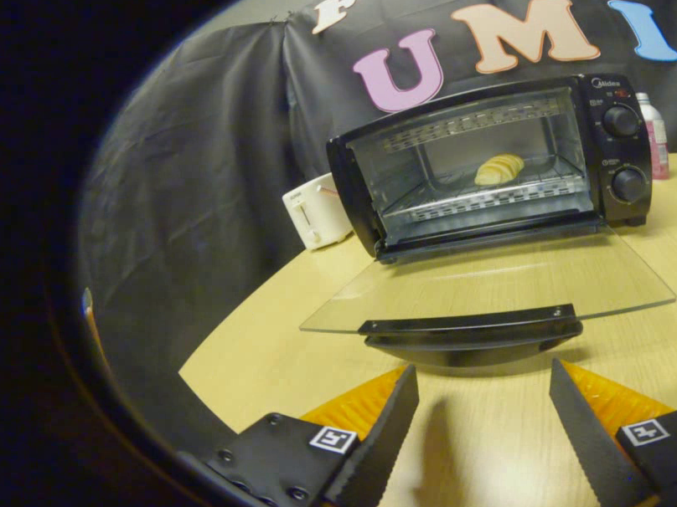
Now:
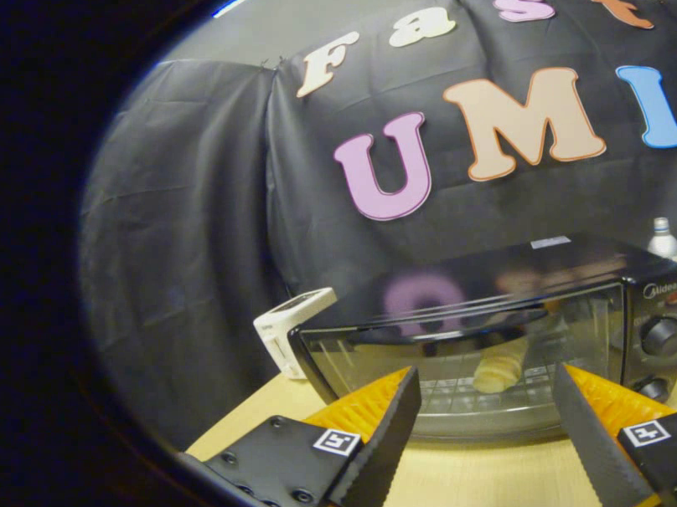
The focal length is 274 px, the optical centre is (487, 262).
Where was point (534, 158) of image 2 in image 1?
[534, 57]
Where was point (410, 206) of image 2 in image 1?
[425, 97]
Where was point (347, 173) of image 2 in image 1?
[365, 80]
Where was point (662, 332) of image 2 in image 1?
[615, 113]
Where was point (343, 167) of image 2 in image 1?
[362, 76]
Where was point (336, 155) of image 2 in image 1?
[355, 68]
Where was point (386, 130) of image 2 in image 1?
[401, 43]
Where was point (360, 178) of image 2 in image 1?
[378, 82]
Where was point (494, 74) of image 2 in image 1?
[496, 1]
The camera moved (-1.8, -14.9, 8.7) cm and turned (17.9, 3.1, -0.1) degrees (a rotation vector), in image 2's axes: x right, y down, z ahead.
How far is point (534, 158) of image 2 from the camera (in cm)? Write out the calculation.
Same point in image 1: (534, 57)
Lens distortion: too large to triangulate
Depth: about 59.8 cm
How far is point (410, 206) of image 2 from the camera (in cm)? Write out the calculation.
Same point in image 1: (425, 97)
Lens distortion: too large to triangulate
Depth: about 67.8 cm
